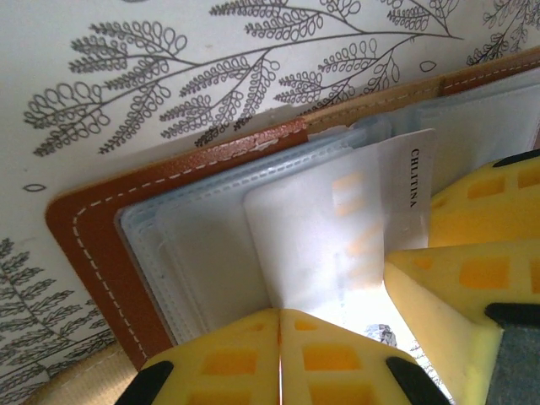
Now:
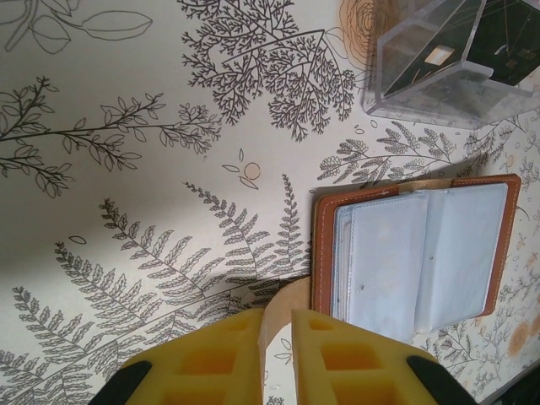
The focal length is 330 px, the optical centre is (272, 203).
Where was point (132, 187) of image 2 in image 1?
out of view
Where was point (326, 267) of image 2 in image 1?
[143, 326]
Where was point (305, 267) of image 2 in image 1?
[106, 327]
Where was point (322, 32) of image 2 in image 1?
out of view
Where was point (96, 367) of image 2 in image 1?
out of view
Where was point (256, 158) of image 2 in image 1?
out of view
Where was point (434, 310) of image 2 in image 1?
hidden
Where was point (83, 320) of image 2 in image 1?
out of view
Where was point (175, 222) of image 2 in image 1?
out of view
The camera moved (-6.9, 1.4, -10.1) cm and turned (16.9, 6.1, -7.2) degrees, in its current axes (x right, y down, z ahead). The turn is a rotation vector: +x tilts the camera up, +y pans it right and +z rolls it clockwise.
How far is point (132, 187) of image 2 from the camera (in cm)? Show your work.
In image 1: out of view, so can't triangulate
Estimated depth ≈ 11.4 cm
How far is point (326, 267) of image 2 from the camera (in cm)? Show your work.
In image 1: (143, 326)
Lens distortion: small
With the camera's turn undone = (143, 326) rotated by (-16.9, -6.1, 7.2) degrees = (48, 441)
Disparity in x = 48 − 326 = -278 px
Pixels from centre = 48 − 272 = -224 px
Depth = (focal length × move right − pixels from centre × move ahead) / disparity = (330 × (-6.9) − (-224) × (-10.1)) / (-278) = (-2277 − 2262.4) / (-278) = -4539.4 / (-278) = 16.3 cm
